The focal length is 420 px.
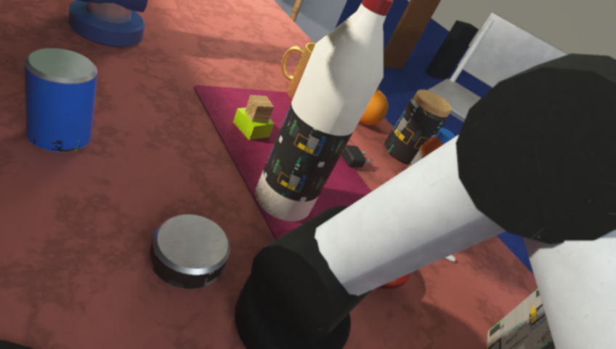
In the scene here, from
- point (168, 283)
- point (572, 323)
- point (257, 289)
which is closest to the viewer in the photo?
point (572, 323)

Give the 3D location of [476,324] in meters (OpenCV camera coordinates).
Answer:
(0.234, 0.208, 0.587)

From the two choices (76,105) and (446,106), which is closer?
(76,105)

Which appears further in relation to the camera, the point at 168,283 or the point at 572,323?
the point at 168,283

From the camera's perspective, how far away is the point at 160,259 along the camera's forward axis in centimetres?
43.8

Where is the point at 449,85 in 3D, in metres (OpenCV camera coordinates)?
(0.754, -0.475, 2.255)

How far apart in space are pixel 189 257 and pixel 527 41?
7.100 feet

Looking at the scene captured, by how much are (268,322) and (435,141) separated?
46.0 cm

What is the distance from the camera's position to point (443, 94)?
211.0cm

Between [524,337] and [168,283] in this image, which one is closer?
[168,283]

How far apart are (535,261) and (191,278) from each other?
32.7 centimetres

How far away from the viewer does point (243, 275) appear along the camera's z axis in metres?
0.50

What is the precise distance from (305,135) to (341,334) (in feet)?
0.75

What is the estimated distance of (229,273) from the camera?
0.50 meters

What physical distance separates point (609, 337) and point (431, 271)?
0.43m

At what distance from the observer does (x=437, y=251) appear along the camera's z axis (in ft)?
1.01

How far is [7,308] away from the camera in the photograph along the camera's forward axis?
14.87 inches

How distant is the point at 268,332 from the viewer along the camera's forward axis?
41.8 centimetres

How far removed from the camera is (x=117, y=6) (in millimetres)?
754

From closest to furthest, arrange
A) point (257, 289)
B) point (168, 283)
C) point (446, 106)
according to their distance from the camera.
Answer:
point (257, 289) → point (168, 283) → point (446, 106)

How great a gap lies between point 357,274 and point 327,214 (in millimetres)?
92

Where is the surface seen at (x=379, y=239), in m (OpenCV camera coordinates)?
(0.055, 0.050, 0.322)

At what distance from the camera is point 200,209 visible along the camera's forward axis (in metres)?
0.56
